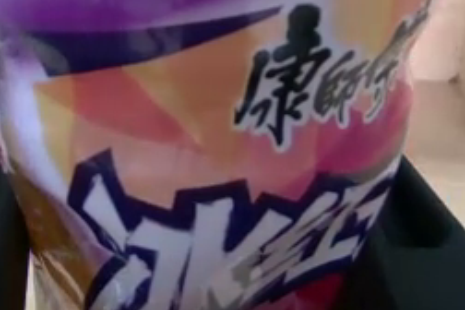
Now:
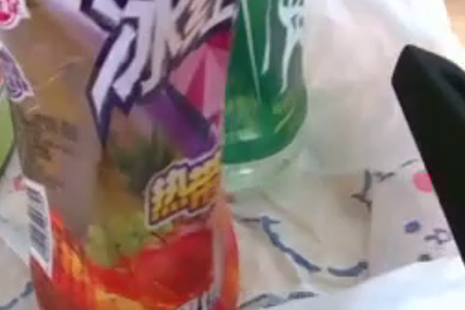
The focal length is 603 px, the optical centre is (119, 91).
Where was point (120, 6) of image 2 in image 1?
moved
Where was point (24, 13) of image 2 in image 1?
moved
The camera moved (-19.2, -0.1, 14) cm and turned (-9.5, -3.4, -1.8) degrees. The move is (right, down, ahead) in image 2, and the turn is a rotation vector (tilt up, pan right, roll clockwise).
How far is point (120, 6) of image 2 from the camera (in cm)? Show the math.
Same point in image 1: it moved, so can't triangulate
Depth: about 10.7 cm
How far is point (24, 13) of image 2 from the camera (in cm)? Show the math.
Same point in image 1: it moved, so can't triangulate
Depth: about 11.1 cm
